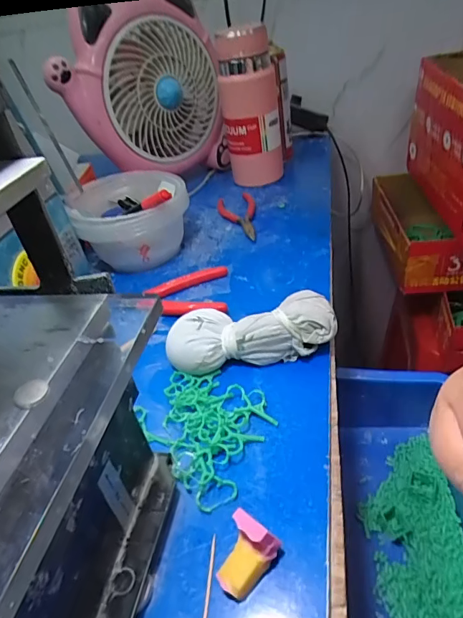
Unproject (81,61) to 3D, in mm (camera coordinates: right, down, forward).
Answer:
(-190, -313, 544)

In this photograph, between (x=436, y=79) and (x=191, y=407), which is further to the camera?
(x=436, y=79)

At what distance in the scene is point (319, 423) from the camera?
0.998ft

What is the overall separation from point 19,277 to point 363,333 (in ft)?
2.828

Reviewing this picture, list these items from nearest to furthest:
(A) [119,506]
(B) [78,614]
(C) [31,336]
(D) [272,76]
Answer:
1. (C) [31,336]
2. (B) [78,614]
3. (A) [119,506]
4. (D) [272,76]

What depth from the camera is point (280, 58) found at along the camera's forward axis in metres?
0.607

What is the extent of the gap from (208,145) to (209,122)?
3.6 cm

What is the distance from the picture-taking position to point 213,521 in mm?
259

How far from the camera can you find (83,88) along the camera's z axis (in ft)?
1.793

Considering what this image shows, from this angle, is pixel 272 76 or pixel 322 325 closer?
pixel 322 325

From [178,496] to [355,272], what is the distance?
0.802 meters

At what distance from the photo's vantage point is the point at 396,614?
0.328 metres

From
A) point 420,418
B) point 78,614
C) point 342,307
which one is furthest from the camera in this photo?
point 342,307

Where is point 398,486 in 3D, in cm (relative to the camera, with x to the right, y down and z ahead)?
(15.4, 16.4, 39.7)

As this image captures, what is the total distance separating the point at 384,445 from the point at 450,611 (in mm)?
140

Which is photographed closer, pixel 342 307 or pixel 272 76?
pixel 272 76

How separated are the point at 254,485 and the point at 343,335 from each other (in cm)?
82.6

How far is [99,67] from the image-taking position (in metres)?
0.541

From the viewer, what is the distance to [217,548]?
247mm

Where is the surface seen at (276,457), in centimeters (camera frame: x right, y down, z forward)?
(3.0, 9.9, 28.6)

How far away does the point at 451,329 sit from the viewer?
63.1 cm

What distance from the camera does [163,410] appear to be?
0.336m

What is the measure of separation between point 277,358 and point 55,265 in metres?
0.203
